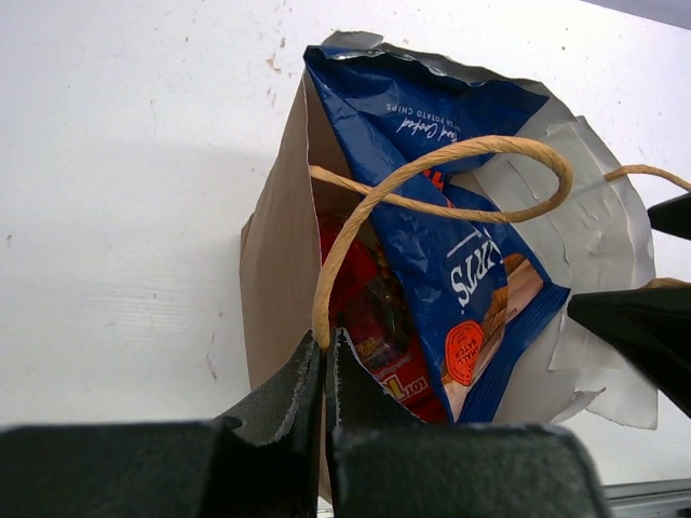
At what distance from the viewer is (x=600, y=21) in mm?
670

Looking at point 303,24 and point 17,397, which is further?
point 303,24

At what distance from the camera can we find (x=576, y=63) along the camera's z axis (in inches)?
24.57

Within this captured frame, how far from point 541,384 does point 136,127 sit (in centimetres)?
41.9

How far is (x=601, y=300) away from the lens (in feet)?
0.627

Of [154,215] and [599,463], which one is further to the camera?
[599,463]

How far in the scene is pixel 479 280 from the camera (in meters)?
0.204

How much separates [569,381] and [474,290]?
7.6 centimetres

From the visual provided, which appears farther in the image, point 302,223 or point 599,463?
point 599,463

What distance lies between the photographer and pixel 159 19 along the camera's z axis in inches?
17.85

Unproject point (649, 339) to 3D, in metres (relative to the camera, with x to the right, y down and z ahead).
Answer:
(0.129, 0.033, 0.180)

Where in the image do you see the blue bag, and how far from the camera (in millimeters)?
[465,248], 198 millimeters

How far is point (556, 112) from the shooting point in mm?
231

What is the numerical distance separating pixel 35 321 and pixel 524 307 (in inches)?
14.86

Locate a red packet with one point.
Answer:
(373, 313)

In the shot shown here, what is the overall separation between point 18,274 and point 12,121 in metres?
0.147

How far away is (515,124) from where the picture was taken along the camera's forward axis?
0.229 meters

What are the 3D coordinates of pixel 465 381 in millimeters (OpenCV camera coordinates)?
(52, 55, 194)

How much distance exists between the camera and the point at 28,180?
0.374m
